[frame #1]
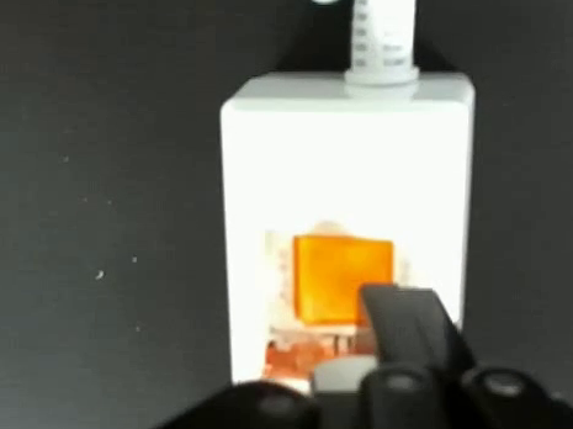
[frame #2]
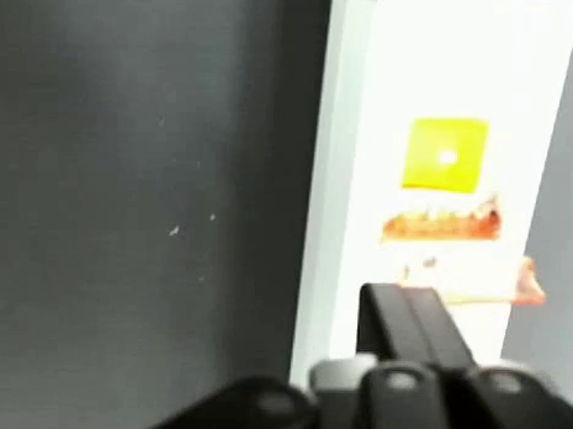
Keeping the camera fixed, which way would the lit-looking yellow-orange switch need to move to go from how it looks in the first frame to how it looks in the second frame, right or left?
right
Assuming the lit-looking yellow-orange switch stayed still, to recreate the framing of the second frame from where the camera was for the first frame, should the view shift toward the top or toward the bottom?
toward the bottom
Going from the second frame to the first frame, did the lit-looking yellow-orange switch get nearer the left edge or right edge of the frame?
left edge
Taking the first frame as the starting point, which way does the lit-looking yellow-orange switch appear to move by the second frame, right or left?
right
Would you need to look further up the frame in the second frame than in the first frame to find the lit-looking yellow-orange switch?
yes
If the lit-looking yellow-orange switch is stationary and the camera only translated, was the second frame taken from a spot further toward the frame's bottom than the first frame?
yes
